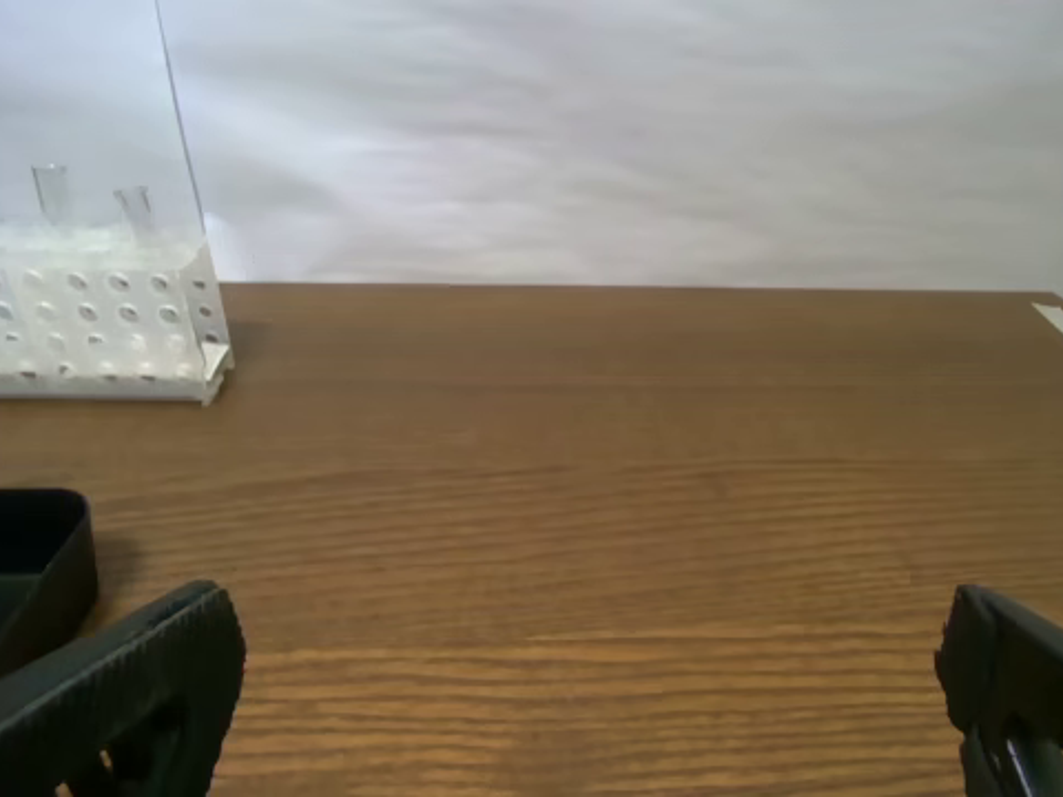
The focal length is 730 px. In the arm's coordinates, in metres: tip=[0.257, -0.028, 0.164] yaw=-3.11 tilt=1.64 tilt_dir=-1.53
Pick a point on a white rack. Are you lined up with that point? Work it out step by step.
White rack: at (32, 311)
Going straight down, the gripper lands: below the image
Error right in the image ≈ -0.327 m
Error up in the image ≈ 0.278 m
Image right, in the arm's axes = (cos(yaw), sin(yaw)) = (cos(-3.11), sin(-3.11)) = (-1.000, -0.032)
Image up, in the arm's axes = (-sin(yaw), cos(yaw)) = (0.032, -1.000)
Move = error right · image right + error up · image up = -0.327 · (-1.000, -0.032) + 0.278 · (0.032, -1.000) = (0.336, -0.268) m
New position = tip + move = (0.257, -0.028) + (0.336, -0.268) = (0.593, -0.296) m
Length of the move = √(0.336² + (-0.268)²) = 0.430 m
Lined up (within 0.02 m)? 0.430 ≥ 0.02, so no
